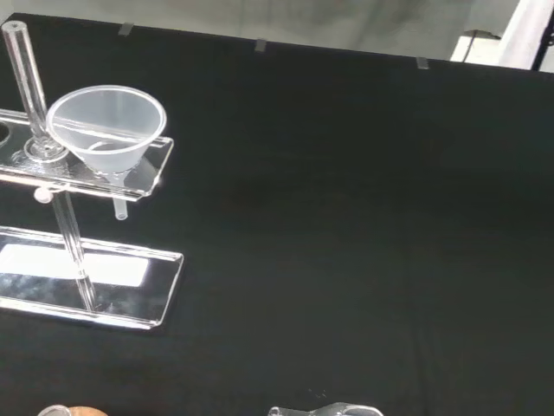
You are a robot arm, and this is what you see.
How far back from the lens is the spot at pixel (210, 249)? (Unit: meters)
around 0.612 m
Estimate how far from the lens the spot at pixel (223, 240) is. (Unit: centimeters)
around 62.3 cm
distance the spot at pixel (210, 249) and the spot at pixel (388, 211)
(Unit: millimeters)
around 237 mm
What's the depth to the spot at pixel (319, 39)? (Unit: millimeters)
around 1243 mm
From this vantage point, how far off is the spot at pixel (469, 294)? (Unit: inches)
around 23.7 in
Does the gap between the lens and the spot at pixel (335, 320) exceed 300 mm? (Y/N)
Y
